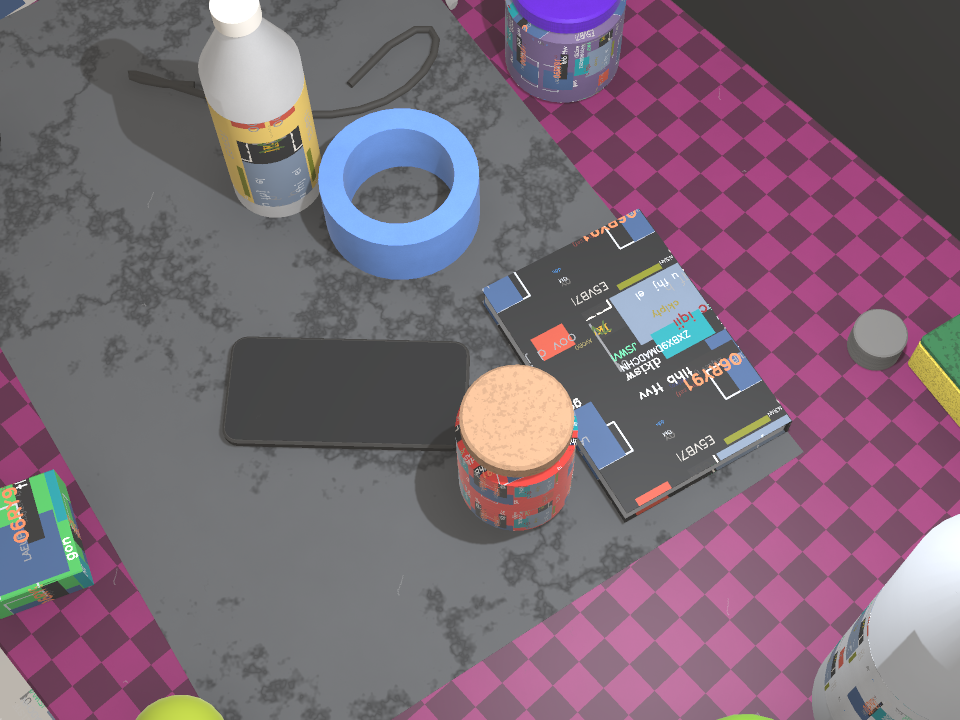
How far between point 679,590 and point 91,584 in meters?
0.371

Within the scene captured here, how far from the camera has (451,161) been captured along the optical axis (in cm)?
101.8

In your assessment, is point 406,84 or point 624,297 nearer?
point 624,297

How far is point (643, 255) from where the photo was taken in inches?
39.95

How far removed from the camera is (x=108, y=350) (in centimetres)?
101.1

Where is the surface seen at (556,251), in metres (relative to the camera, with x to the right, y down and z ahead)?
(0.052, -0.074, 1.017)

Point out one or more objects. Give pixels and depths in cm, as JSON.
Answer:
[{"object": "book", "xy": [637, 362], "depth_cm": 98.1}, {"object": "bottle", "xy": [260, 110], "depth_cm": 93.6}]

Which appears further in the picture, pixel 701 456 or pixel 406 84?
pixel 406 84

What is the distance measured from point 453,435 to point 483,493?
0.264 feet

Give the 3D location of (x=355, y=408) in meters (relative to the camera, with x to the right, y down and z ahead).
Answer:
(-0.082, 0.032, 0.981)

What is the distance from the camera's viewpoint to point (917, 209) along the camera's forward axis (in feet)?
3.443

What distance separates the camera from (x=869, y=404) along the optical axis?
0.987 m

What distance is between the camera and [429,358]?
3.268 feet

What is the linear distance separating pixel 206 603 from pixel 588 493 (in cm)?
25.3

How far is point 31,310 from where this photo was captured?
1.025 metres

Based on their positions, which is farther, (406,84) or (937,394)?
(406,84)

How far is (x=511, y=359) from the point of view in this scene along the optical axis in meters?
1.004

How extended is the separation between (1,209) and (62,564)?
0.940ft
